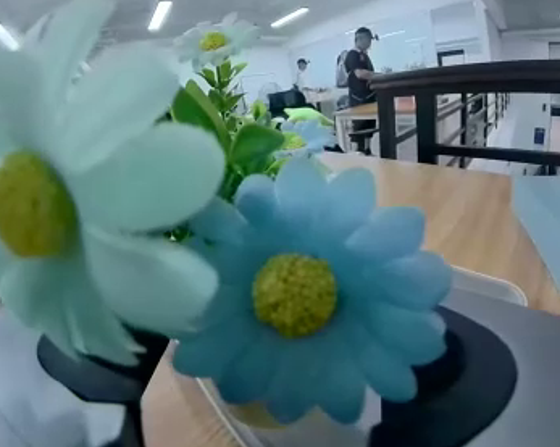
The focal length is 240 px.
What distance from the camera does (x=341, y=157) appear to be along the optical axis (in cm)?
83.6

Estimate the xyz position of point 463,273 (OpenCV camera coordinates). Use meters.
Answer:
(0.205, 0.066, 0.248)

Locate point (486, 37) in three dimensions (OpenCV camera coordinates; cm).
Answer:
(370.5, -292.0, 269.2)

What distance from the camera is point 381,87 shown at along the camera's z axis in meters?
0.686

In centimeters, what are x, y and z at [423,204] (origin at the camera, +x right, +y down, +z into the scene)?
(28.8, -2.8, 45.7)

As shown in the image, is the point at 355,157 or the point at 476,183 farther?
the point at 355,157

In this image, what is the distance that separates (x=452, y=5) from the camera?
9.368 ft

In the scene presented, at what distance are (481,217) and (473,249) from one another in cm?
10.4

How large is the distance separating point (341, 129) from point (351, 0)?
4.664 m

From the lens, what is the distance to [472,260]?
0.991 feet

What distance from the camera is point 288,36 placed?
17.636 ft

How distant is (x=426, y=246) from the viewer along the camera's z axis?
354mm

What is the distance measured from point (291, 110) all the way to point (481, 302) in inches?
71.08

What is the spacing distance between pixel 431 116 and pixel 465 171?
0.695ft

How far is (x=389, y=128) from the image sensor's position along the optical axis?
2.520 feet

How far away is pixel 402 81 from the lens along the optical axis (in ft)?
2.027

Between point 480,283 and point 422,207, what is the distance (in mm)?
241

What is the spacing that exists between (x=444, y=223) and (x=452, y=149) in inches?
15.89

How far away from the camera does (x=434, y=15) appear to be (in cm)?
319.3
